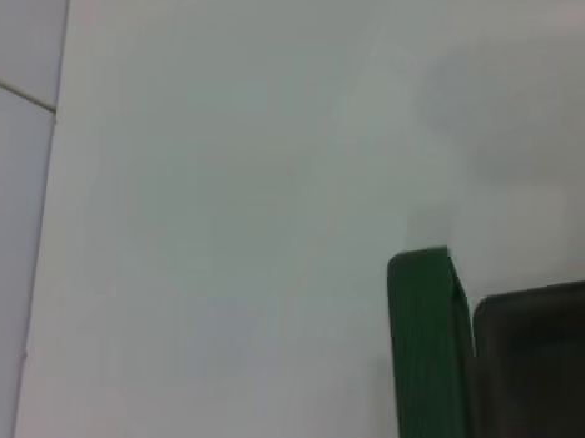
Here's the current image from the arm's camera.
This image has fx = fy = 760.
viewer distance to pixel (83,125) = 431 mm
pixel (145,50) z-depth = 421 mm
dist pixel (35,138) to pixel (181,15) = 107 mm
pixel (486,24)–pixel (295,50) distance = 92 mm
